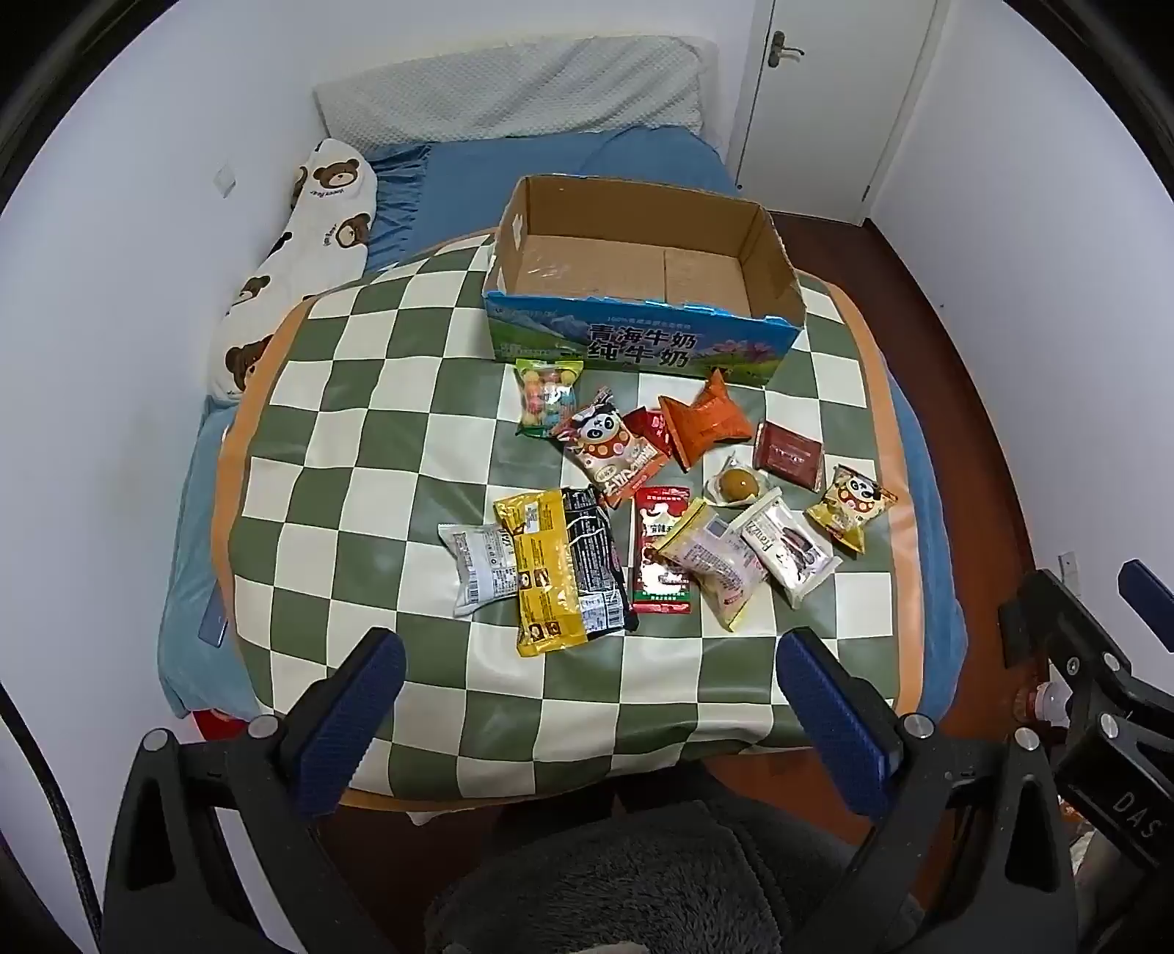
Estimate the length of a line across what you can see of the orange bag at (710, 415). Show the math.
Physical span ≈ 8.4 cm
Opposite edges: (668, 435), (736, 403)
Apparent span = sqrt((736 - 668)^2 + (435 - 403)^2) = 75 px
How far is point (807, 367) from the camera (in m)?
0.53
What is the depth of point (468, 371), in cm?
50.3
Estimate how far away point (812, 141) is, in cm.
138.3
